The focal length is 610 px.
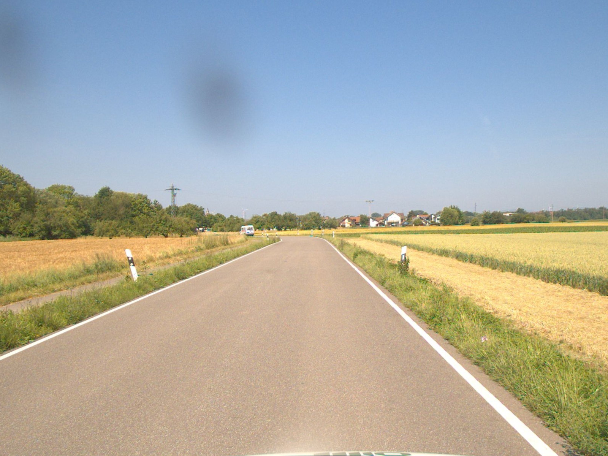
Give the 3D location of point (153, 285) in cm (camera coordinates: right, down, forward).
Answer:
(-404, 147, 1670)

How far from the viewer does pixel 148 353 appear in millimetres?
7697

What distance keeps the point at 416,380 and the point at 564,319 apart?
7099 millimetres

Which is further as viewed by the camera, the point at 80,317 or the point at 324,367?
the point at 80,317

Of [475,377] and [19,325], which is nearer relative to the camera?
[475,377]

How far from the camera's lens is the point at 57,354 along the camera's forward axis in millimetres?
8085

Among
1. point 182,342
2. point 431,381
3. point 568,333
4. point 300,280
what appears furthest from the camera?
point 300,280

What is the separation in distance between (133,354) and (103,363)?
0.62 metres

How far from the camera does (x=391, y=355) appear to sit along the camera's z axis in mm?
7361

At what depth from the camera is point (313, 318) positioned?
1031 cm

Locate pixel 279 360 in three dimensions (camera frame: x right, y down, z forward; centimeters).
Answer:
(-28, 145, 707)

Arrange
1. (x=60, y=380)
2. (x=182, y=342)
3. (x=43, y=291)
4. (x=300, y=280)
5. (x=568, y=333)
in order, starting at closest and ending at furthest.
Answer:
(x=60, y=380) < (x=182, y=342) < (x=568, y=333) < (x=300, y=280) < (x=43, y=291)

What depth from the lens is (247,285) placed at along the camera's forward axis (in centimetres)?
1646

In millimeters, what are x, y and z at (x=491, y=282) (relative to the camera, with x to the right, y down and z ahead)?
(6278, 1758, 20370)

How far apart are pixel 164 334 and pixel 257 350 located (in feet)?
6.71

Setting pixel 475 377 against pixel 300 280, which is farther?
pixel 300 280

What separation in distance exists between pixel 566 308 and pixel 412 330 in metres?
6.36

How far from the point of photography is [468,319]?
26.9ft

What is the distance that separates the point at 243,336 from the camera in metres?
8.57

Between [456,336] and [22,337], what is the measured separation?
6159 mm

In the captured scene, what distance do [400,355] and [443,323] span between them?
213 cm

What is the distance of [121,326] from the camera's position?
10.1 metres

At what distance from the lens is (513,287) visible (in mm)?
18721
